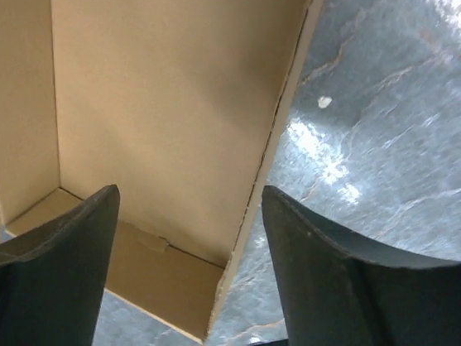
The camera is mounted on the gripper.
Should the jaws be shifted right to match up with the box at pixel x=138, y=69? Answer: No.
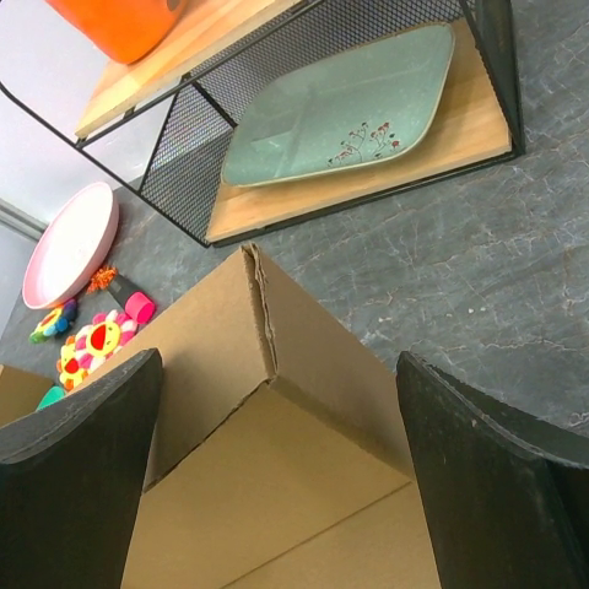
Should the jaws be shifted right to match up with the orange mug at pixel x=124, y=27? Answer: No.
